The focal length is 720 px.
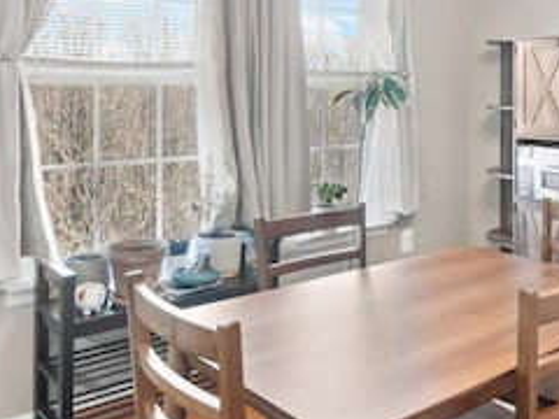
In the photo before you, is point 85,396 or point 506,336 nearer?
point 506,336

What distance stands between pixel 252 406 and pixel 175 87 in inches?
81.2

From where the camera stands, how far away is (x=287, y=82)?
3.38m

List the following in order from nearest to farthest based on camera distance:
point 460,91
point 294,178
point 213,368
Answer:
point 213,368, point 294,178, point 460,91

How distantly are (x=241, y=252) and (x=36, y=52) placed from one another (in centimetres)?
114

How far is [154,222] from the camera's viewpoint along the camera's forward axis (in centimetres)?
328

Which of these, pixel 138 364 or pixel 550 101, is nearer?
pixel 138 364

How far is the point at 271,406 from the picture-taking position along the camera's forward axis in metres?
1.39

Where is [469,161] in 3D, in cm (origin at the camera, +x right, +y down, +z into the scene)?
(121, -30, 442)

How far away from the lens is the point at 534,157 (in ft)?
11.8

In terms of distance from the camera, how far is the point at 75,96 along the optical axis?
3.05 metres

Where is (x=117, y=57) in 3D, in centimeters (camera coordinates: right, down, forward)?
(-65, -64, 308)

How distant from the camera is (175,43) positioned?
10.5ft

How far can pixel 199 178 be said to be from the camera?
3302 millimetres

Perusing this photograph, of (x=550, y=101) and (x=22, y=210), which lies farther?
(x=550, y=101)

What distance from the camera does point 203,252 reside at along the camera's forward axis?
313 centimetres

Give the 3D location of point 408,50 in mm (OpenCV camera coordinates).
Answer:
(729, -893, 3909)

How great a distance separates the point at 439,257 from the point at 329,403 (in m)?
1.23

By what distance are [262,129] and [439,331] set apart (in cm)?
177

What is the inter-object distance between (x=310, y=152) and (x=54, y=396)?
5.22ft

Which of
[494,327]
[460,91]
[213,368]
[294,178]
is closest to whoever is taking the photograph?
[213,368]

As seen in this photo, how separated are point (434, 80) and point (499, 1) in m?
0.64

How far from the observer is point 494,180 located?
170 inches
